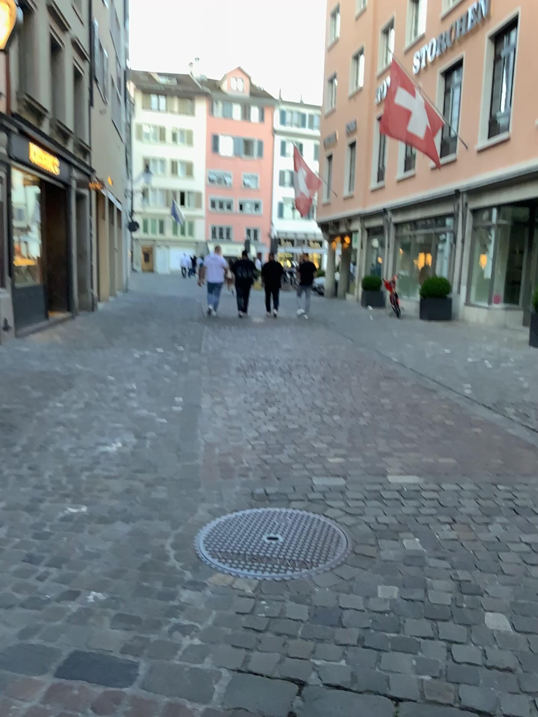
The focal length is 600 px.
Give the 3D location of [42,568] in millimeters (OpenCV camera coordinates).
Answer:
(-931, 899, 2463)

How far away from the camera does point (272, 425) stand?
4.43 m

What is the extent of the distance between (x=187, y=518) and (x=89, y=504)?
0.55m

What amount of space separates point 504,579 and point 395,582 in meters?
0.46

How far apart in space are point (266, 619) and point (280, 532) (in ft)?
2.23

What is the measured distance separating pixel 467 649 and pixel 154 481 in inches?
81.2

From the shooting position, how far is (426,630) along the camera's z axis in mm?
2055

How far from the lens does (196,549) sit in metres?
2.65

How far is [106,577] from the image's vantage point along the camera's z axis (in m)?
2.40

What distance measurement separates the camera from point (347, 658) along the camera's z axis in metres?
1.91

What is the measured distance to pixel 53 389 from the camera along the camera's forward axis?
4820 mm

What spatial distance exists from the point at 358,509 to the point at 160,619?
1333 millimetres

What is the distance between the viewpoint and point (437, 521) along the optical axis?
117 inches

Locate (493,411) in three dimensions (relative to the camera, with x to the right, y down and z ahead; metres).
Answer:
(1.76, 0.48, 4.68)

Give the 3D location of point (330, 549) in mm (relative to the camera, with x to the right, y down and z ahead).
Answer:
(278, 878, 2645)

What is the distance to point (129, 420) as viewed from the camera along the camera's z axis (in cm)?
444

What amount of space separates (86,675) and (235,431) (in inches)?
101

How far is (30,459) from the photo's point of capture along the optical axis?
12.0ft
